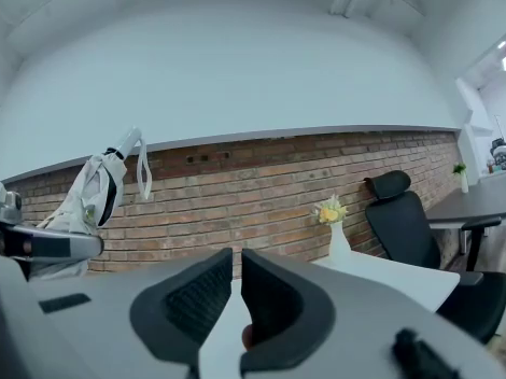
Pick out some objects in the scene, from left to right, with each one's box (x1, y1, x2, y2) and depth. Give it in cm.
- yellow flower bouquet: [312, 195, 347, 224], 62.9 cm
- white flower vase: [329, 222, 352, 265], 61.6 cm

